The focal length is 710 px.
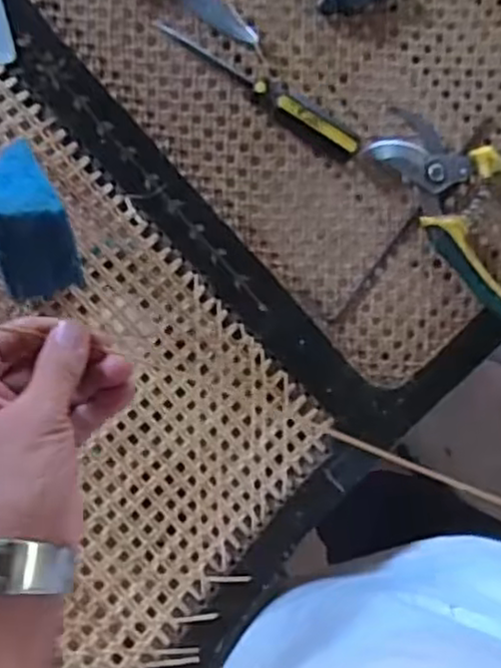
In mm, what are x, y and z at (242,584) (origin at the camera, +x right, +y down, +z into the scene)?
(-6, 174, 484)

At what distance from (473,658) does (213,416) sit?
24.3 centimetres

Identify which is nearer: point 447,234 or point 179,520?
point 179,520

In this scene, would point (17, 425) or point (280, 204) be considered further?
point (280, 204)

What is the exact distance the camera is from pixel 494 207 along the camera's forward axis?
1.839 ft

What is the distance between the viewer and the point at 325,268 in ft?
1.792

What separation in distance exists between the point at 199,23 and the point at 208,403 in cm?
27.8

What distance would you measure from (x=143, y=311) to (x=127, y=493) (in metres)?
0.131

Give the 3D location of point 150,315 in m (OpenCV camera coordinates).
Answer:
(-0.073, -0.013, 0.514)

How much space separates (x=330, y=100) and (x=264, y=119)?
0.167 ft

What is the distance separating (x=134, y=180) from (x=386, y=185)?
19.0 centimetres

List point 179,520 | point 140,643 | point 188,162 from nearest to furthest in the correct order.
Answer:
point 140,643 < point 179,520 < point 188,162

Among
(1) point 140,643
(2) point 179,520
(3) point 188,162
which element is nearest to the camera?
(1) point 140,643

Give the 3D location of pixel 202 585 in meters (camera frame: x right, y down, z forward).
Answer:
(-0.033, 0.171, 0.473)

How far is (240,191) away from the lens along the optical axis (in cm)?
54.3

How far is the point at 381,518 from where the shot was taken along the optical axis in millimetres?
761

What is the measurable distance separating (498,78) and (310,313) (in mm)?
227

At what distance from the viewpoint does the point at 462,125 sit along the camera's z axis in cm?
56.0

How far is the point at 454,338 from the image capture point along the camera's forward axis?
556mm

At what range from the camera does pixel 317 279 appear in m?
0.545

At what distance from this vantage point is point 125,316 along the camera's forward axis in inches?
19.94

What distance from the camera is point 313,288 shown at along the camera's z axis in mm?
546
